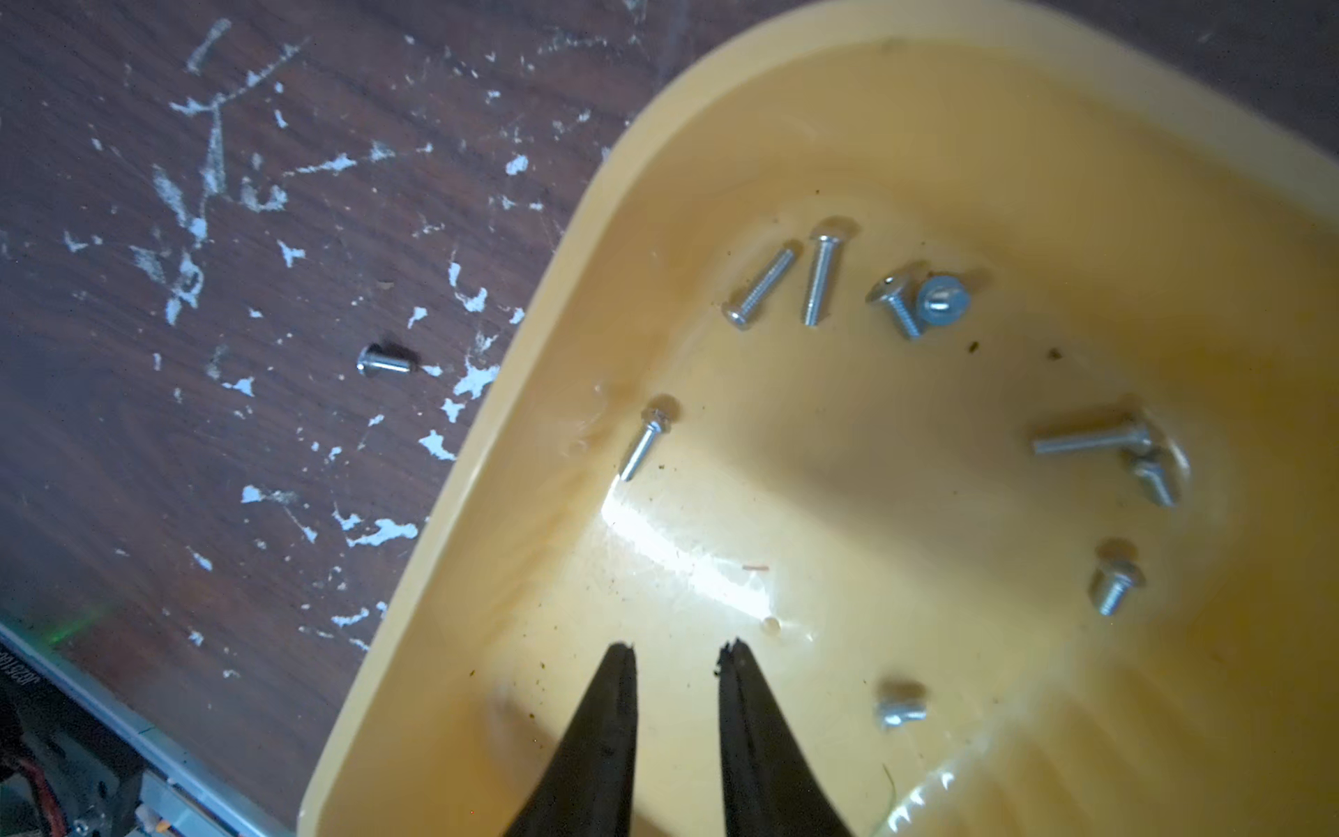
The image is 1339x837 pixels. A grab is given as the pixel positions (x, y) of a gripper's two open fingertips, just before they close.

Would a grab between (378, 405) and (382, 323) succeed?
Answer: Yes

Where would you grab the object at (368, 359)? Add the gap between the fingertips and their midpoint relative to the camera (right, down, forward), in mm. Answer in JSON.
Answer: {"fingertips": [[332, 402], [451, 319]], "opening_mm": 60, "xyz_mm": [-97, -16, 163]}

